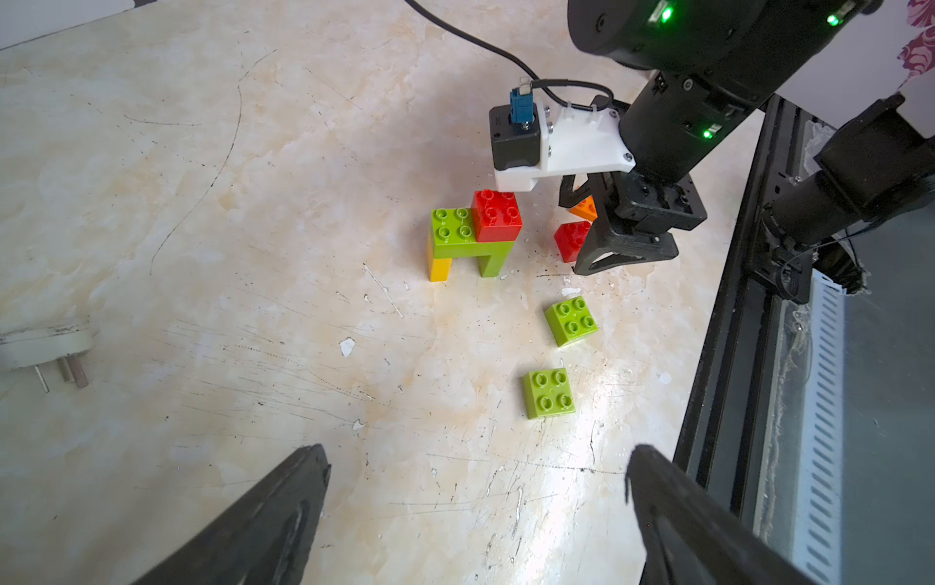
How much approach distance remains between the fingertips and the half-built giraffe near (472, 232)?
approx. 0.180 m
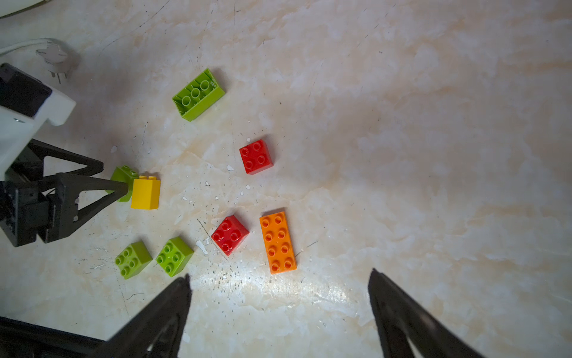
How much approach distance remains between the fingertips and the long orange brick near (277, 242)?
approx. 0.117 m
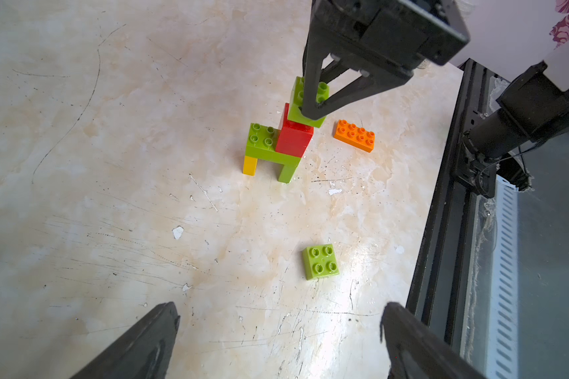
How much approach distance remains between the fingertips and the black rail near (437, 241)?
approx. 0.182 m
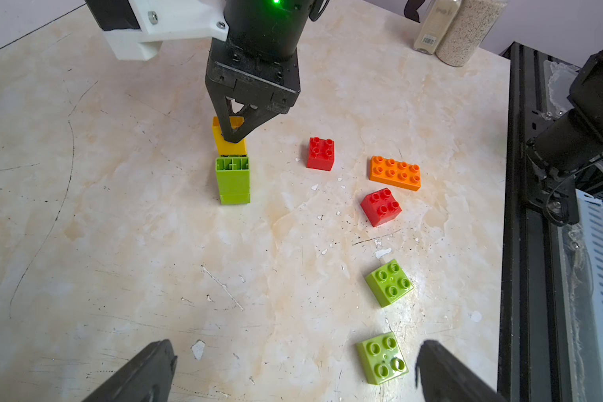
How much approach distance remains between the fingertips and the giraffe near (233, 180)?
approx. 0.181 m
